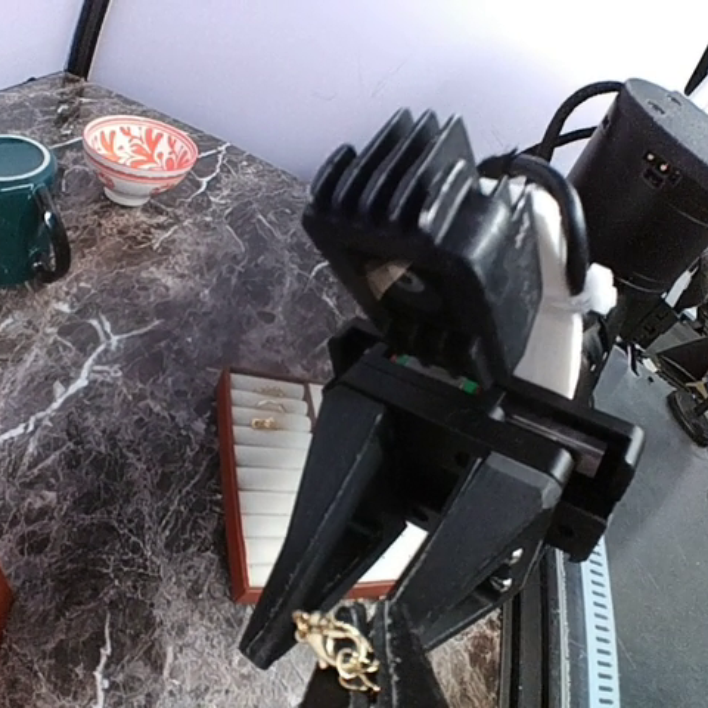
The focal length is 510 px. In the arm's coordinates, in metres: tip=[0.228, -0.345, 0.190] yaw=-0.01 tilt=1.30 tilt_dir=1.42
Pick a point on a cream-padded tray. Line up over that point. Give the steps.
Cream-padded tray: at (266, 416)
Going straight down, the gripper lands: below the picture
Error right in the picture ≈ 0.006 m
Error up in the picture ≈ 0.182 m
Picture right, in the arm's axes = (cos(yaw), sin(yaw)) = (cos(-0.01), sin(-0.01)) = (1.000, -0.010)
Picture up, in the arm's axes = (-sin(yaw), cos(yaw)) = (0.010, 1.000)
Move = error right × picture right + error up × picture up = 0.006 × (1.000, -0.010) + 0.182 × (0.010, 1.000) = (0.008, 0.182) m
Goal = tip + move = (0.228, -0.345) + (0.008, 0.182) = (0.236, -0.163) m
Length of the move = √(0.008² + 0.182²) = 0.182 m
Lined up before moving (within 0.02 m)? 0.182 ≥ 0.02, so no
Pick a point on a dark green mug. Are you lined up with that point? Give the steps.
Dark green mug: at (5, 221)
Going straight down, the gripper lands: below the picture
Error right in the picture ≈ -0.209 m
Error up in the picture ≈ 0.229 m
Picture right, in the arm's axes = (cos(yaw), sin(yaw)) = (cos(-0.01), sin(-0.01)) = (1.000, -0.010)
Picture up, in the arm's axes = (-sin(yaw), cos(yaw)) = (0.010, 1.000)
Move = error right × picture right + error up × picture up = -0.209 × (1.000, -0.010) + 0.229 × (0.010, 1.000) = (-0.207, 0.231) m
Goal = tip + move = (0.228, -0.345) + (-0.207, 0.231) = (0.021, -0.114) m
Length of the move = √((-0.207)² + 0.231²) = 0.310 m
Lined up (within 0.02 m)? 0.310 ≥ 0.02, so no
